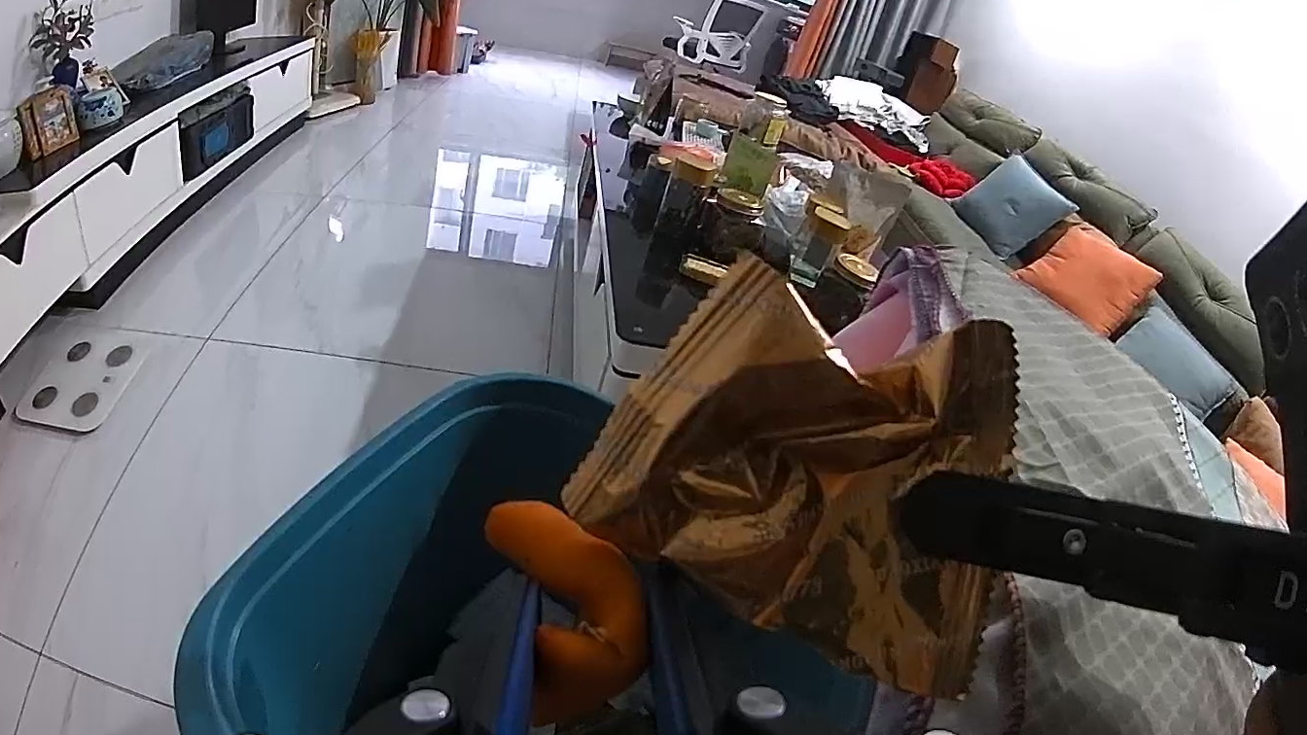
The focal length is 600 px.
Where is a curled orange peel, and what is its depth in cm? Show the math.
Position in the image: (585, 591)
Edge pixels: (549, 503), (601, 704)
Apparent size = sqrt((601 - 549)^2 + (704 - 503)^2) = 208 px
Actual size ≈ 4.4 cm
Distance from the camera = focal length * actual size / apparent size = 600 * 4.4 / 208 = 12.7 cm
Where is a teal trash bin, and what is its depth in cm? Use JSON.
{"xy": [274, 601], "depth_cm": 17.2}
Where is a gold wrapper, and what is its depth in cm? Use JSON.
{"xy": [790, 494], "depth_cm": 11.9}
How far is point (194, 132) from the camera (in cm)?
130.2
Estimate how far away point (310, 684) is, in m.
0.21
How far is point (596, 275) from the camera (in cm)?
100.3
